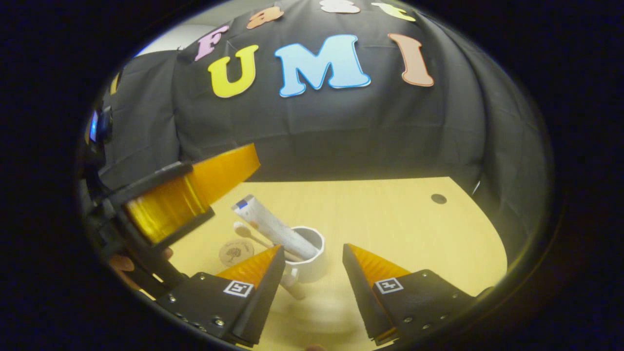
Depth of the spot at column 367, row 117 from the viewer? Approximately 52.6cm.
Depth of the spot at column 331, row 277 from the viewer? Approximately 22.4cm.
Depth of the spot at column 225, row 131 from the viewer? Approximately 67.5cm.
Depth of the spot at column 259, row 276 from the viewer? Approximately 8.4cm.
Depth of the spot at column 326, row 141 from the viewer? Approximately 60.8cm.
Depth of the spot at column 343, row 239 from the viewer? Approximately 31.2cm.
